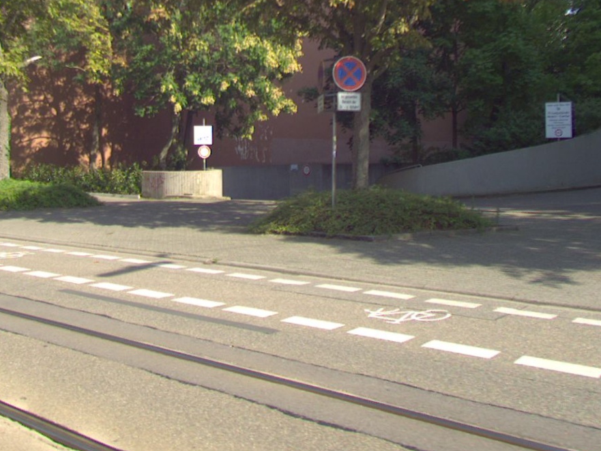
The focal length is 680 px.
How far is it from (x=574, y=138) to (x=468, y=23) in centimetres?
539

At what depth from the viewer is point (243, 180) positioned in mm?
33433

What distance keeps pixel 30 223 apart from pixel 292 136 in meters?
22.3

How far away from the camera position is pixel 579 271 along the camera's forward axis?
360 inches

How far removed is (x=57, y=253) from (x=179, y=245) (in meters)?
2.07

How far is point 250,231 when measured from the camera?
42.2 feet

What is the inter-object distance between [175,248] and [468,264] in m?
4.79

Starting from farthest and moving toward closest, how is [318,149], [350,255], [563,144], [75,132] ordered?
1. [318,149]
2. [75,132]
3. [563,144]
4. [350,255]

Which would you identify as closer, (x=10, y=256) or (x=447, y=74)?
(x=10, y=256)

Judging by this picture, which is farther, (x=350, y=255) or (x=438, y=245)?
(x=438, y=245)

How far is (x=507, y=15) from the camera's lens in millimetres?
25244

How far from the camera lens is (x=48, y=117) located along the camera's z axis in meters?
30.6

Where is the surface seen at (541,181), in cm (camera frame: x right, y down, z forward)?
(808, -152, 2436)

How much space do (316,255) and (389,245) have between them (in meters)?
1.55

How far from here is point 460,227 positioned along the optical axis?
1257cm

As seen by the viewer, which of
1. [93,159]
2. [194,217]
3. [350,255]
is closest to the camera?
[350,255]

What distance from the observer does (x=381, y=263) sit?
984cm

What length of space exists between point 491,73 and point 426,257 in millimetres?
15884

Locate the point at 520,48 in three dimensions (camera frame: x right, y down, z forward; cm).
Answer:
(746, -592, 2403)

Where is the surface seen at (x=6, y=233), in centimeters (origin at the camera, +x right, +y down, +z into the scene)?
(-640, 20, 1423)

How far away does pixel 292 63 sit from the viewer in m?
23.3

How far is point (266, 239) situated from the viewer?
40.3 feet

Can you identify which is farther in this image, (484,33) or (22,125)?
(22,125)
